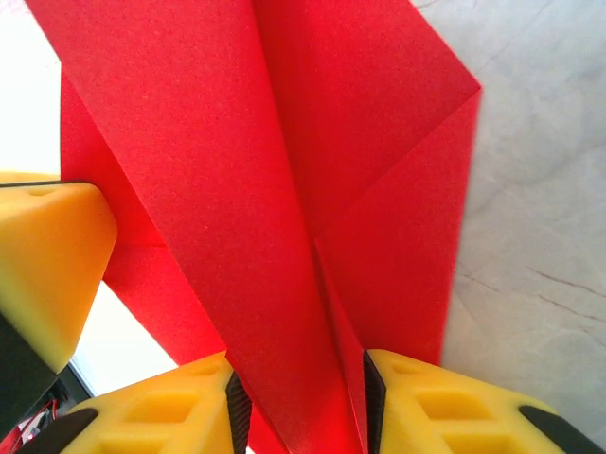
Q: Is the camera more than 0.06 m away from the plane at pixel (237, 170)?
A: yes
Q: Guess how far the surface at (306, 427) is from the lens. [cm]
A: About 10 cm from the camera.
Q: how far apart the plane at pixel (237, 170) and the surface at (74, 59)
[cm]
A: roughly 3 cm
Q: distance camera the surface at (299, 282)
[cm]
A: 9 cm from the camera.
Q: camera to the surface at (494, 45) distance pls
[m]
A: Depth: 0.06 m.
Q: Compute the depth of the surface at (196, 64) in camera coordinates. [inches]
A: Depth: 3 in.
